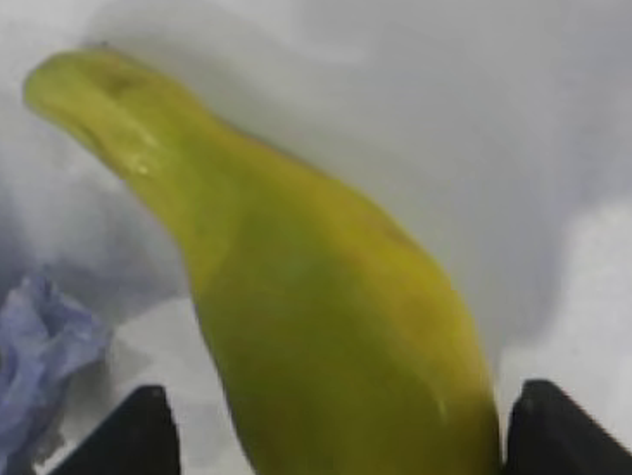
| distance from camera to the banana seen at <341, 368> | 103mm |
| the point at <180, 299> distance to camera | 135mm |
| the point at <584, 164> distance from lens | 120mm |
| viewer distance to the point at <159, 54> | 120mm |
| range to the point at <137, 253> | 132mm |
